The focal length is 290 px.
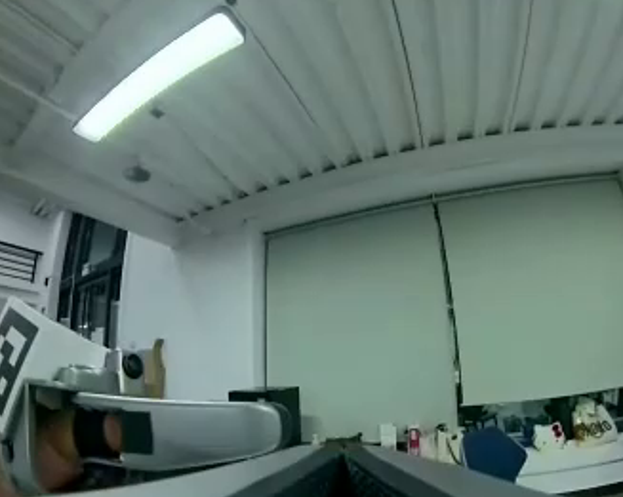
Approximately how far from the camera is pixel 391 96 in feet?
6.36

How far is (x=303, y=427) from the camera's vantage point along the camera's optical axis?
238.0cm

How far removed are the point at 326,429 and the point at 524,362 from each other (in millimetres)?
1827

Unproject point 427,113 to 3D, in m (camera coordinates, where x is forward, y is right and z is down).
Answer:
(2.060, 0.852, -1.065)

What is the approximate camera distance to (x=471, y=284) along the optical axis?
7.115ft

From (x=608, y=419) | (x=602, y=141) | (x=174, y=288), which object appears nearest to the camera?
(x=608, y=419)

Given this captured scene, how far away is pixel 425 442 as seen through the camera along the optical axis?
1.73 metres

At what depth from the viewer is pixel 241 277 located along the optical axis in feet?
9.90

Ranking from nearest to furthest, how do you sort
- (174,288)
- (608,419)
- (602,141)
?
(608,419) → (602,141) → (174,288)

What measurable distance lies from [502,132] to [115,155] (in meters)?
3.31

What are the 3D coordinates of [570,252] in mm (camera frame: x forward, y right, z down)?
(1858, 2133, -60)

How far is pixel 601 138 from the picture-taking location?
1773mm

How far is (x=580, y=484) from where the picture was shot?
109.9cm

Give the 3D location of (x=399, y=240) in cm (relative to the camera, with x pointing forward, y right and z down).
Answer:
(258.5, 79.8, -8.4)

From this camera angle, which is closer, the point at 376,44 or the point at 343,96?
the point at 376,44

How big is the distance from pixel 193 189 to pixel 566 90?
340.8 centimetres

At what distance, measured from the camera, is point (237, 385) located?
264.1cm

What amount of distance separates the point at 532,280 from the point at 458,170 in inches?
44.04

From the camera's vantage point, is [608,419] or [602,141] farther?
[602,141]

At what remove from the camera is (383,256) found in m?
2.60

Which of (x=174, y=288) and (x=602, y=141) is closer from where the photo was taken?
(x=602, y=141)

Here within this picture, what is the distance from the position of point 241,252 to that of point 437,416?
2.50 metres

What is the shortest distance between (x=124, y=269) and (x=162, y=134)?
276.0 centimetres
